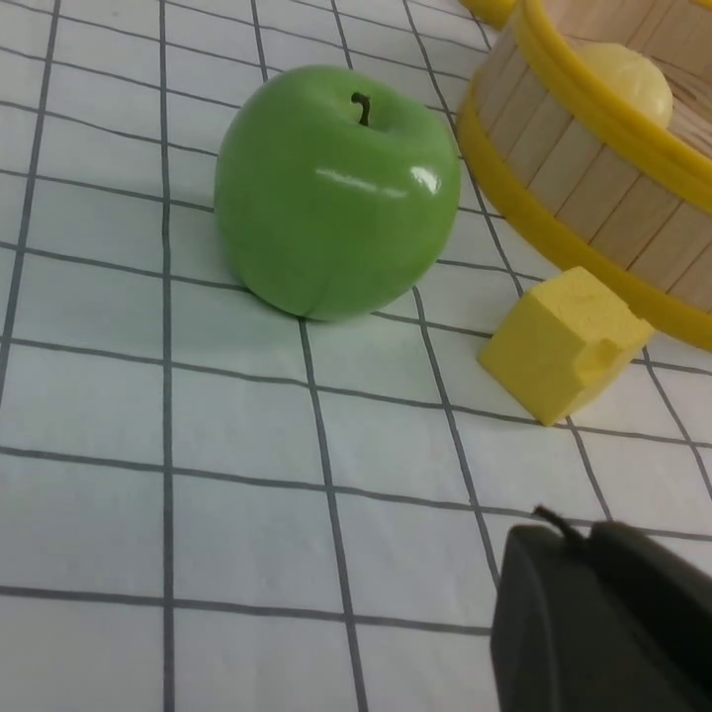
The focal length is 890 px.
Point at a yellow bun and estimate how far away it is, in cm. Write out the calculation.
Position in the image: (619, 65)
Endpoints: (592, 43), (672, 108)
Size in the image = √((672 - 592)² + (108 - 43)²) = 103 px
Real size ≈ 4.3 cm
Depth = focal length × real size / size in the image = 890 × 4.3 / 103 = 37.2 cm
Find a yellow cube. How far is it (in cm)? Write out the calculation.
Position in the image: (571, 337)
Endpoints: (513, 397), (611, 292)
Size in the image = √((611 - 513)² + (397 - 292)²) = 144 px
Real size ≈ 4.8 cm
Depth = focal length × real size / size in the image = 890 × 4.8 / 144 = 29.7 cm
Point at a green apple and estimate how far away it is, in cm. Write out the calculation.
Position in the image: (337, 159)
Endpoints: (289, 311), (375, 80)
Size in the image = √((375 - 289)² + (311 - 80)²) = 246 px
Real size ≈ 7.8 cm
Depth = focal length × real size / size in the image = 890 × 7.8 / 246 = 28.2 cm
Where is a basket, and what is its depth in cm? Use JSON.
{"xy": [698, 211], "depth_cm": 33.1}
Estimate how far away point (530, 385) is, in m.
0.303
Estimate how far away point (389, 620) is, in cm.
23.3
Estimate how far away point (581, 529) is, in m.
0.274
